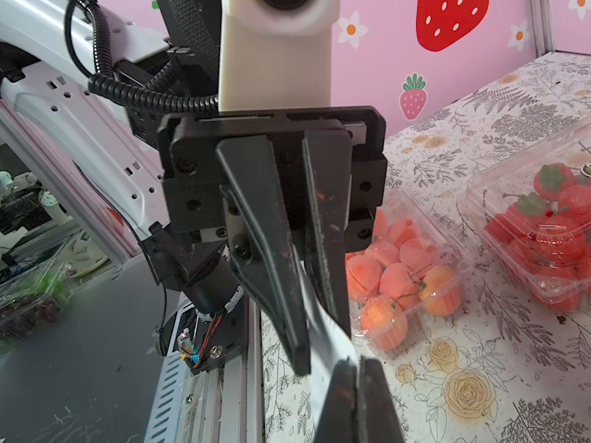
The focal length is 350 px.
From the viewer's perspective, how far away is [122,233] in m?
0.81

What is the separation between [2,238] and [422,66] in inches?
52.14

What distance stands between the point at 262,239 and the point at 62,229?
1.32 metres

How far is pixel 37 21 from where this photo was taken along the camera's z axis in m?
0.32

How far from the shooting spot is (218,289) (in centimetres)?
49.9

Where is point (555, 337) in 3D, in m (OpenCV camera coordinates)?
(0.224, 0.094, 0.283)

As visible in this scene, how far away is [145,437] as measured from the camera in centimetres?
43.9

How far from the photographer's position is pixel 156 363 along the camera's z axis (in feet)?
1.71

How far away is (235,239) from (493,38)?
2.732ft

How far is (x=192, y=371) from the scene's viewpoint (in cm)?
46.5

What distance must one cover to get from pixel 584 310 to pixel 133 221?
19.13 inches

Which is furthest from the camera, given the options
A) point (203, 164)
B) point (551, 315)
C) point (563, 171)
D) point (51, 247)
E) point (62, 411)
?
point (51, 247)

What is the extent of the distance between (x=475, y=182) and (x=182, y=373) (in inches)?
16.09

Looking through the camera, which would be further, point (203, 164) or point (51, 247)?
point (51, 247)

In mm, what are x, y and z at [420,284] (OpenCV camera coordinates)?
(120, 55, 329)

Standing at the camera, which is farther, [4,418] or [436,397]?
[4,418]

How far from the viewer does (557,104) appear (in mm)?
522

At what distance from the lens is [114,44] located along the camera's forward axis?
335 millimetres

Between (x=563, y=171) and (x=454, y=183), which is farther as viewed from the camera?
(x=454, y=183)

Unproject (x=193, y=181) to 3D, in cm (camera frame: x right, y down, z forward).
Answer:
(-4.4, -1.8, 16.8)

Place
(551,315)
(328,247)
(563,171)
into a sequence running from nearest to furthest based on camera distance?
(328,247)
(551,315)
(563,171)

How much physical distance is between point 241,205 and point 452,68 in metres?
0.77

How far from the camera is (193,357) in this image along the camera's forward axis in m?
0.47
